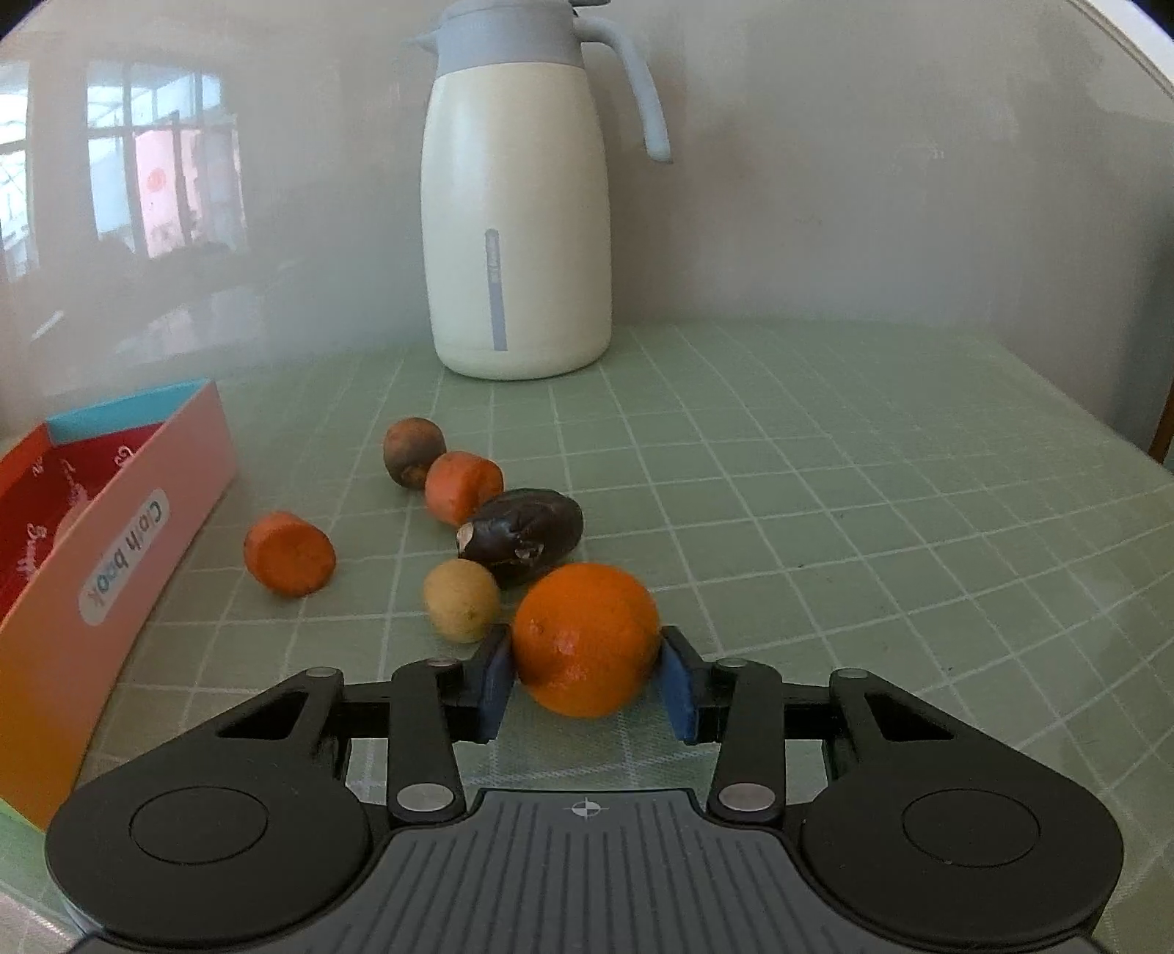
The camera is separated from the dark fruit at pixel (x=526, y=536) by 0.175 meters.
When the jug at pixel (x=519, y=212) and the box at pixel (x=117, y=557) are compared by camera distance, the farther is the jug.
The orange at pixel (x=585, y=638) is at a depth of 0.122 meters.
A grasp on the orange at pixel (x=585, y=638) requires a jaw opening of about 0.036 meters.
